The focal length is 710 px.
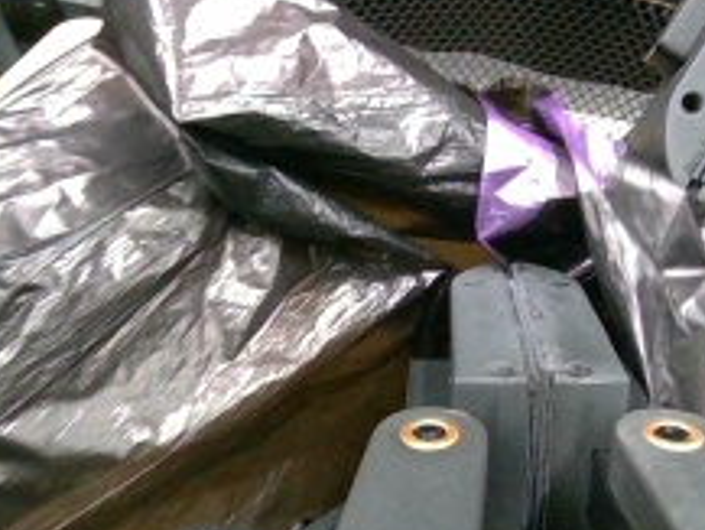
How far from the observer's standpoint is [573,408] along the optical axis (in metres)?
0.085

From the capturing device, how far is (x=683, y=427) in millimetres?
72

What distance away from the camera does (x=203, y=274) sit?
0.525ft

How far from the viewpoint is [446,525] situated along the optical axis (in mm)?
61

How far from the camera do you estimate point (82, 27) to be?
0.678 metres

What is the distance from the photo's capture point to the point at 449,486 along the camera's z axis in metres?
0.067

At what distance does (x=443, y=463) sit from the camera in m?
0.070

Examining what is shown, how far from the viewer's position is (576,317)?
0.349ft

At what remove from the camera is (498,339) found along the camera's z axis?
0.320ft
